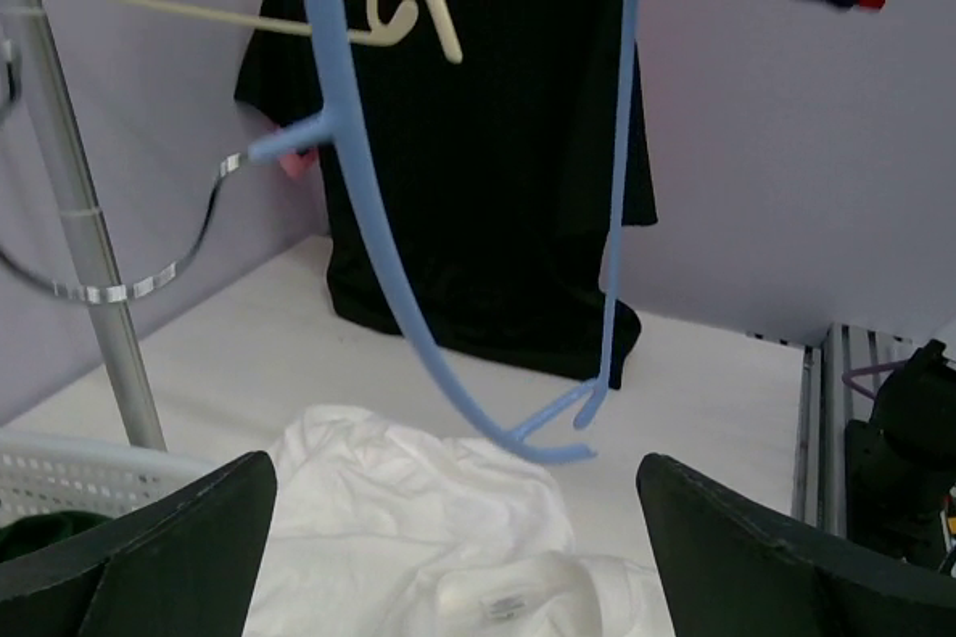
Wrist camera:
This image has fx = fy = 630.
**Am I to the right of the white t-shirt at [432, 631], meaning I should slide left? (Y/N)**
Y

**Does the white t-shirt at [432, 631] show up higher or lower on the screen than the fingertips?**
lower

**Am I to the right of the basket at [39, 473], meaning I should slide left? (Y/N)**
Y

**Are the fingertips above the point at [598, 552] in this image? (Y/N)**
Y

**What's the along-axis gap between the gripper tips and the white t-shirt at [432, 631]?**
58 millimetres

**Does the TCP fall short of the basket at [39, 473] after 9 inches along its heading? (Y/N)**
N

